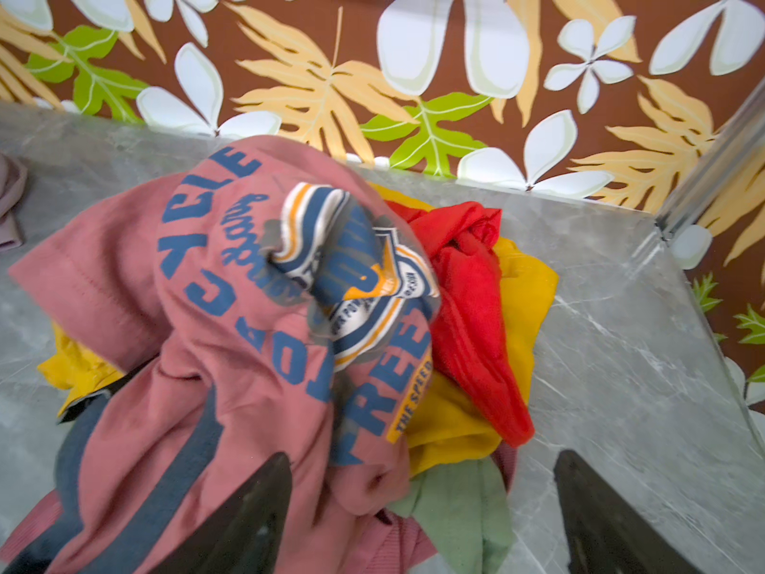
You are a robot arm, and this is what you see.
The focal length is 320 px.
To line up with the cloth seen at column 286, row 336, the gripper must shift left.
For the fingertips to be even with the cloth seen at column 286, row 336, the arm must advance 6.3 centimeters.
